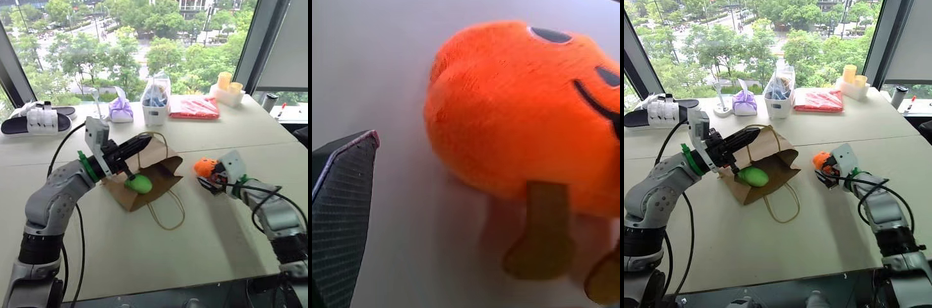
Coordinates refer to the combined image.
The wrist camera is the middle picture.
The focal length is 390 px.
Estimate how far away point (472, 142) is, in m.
0.113
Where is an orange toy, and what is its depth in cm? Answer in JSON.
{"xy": [541, 122], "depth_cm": 10.6}
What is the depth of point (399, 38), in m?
0.166
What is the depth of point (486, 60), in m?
0.118
